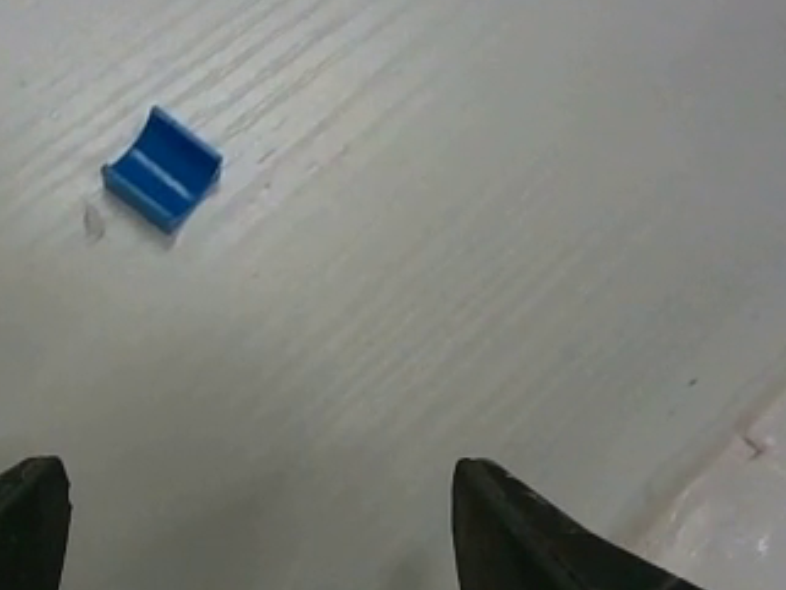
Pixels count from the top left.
Prompt: If this photo were flipped left to right, would the white platform at (606,86) appear to the right or left of the tiny blue brick at (170,167)?
A: right
B: left
Response: B

Prompt: Wiping the photo from its left edge toward its right edge, which gets reached sooner, the tiny blue brick at (170,167) or the white platform at (606,86)?
A: the white platform
B: the tiny blue brick
Response: B

